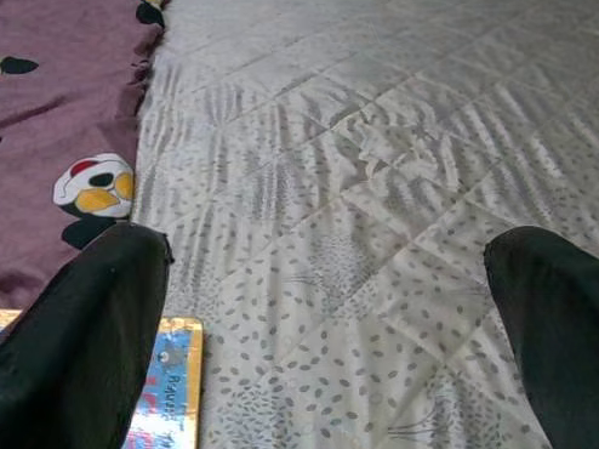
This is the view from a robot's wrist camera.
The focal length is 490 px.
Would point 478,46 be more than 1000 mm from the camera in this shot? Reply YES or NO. NO
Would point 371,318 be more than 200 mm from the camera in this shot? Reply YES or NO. YES
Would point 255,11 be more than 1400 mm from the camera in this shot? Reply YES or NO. NO
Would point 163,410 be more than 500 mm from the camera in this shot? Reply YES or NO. NO
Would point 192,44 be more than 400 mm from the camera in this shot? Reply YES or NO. YES
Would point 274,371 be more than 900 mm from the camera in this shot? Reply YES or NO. NO
